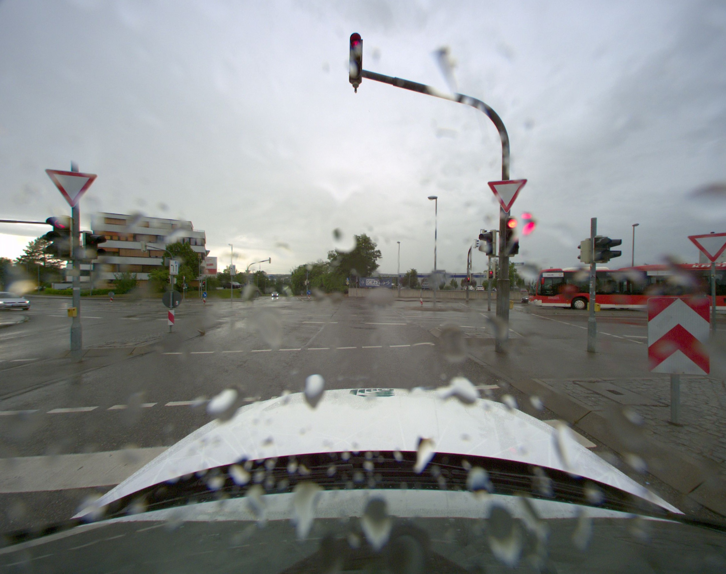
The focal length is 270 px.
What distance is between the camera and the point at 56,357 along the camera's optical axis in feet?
20.6

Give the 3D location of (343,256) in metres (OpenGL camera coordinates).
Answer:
(-4.66, 5.43, -51.67)

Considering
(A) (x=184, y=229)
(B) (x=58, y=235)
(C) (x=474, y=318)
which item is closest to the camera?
(B) (x=58, y=235)

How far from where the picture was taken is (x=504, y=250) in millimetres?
6123

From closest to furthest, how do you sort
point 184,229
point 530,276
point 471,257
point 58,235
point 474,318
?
point 58,235 < point 474,318 < point 530,276 < point 471,257 < point 184,229

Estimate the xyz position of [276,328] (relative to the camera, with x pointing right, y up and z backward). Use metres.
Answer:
(-3.53, -1.64, -10.51)

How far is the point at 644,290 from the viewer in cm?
1957

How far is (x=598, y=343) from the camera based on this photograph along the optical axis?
298 cm

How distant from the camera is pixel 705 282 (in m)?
17.1

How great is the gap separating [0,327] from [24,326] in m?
0.83

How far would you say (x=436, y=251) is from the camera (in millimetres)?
19831

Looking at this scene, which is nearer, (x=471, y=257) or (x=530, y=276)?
(x=530, y=276)

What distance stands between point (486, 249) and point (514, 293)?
97.4ft

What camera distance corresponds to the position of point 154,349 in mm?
6897

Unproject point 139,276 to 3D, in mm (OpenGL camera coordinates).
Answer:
(-47697, 1918, -56762)

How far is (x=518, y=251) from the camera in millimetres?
6238

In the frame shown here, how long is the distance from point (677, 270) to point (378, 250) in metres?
38.4

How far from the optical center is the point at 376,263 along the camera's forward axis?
53.2 m

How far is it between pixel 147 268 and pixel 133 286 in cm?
691

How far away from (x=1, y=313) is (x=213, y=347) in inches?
974

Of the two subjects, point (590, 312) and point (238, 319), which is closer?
point (590, 312)

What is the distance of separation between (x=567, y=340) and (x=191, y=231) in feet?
234
